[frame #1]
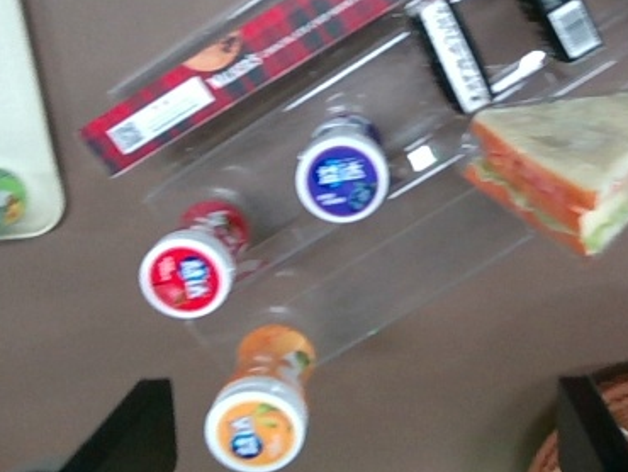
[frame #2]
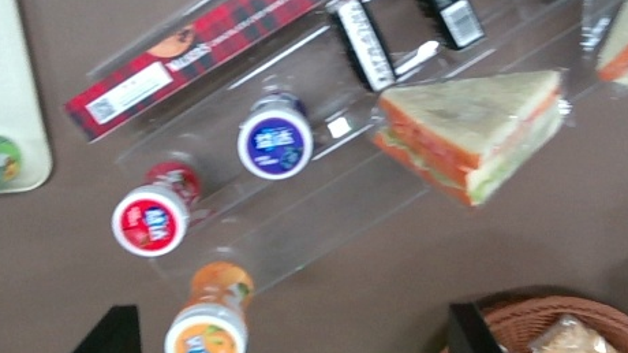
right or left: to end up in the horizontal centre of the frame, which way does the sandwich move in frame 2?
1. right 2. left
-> 2. left
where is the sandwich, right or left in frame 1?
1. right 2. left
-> 1. right
